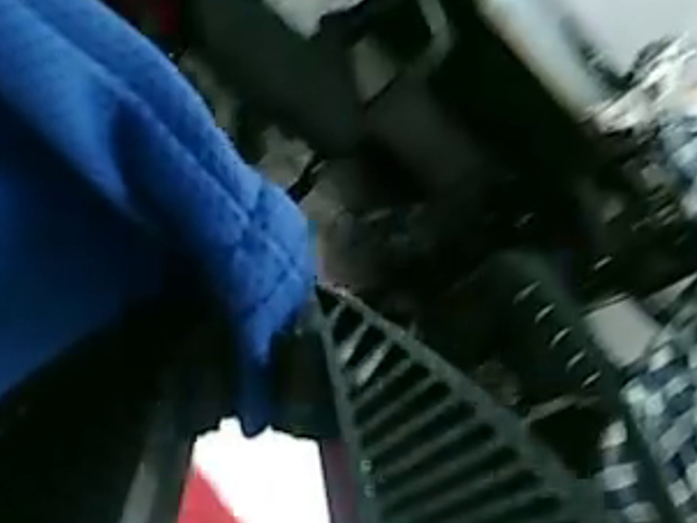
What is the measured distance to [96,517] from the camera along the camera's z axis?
0.092 metres

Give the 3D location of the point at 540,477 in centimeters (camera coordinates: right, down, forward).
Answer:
(1.7, 1.9, 9.7)

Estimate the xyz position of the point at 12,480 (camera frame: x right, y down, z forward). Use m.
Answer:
(-0.030, 0.019, 0.096)

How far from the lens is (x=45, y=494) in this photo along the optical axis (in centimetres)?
9.4

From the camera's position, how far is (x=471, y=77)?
2042 mm

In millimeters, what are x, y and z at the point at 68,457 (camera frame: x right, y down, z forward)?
(-26, 18, 100)

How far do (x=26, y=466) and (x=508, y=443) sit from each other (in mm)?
45

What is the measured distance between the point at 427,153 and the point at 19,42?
6.698 feet

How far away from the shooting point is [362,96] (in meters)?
1.994

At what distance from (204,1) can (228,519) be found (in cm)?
116.5

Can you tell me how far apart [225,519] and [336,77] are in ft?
4.577

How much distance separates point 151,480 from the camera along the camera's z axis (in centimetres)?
9.9

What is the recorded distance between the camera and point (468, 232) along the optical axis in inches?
90.46

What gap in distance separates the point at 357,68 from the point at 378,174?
1.012 feet

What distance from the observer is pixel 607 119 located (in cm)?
207.9

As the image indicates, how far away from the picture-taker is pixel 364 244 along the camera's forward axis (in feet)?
7.761

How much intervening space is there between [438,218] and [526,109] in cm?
34.0

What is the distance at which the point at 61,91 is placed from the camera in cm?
12.0
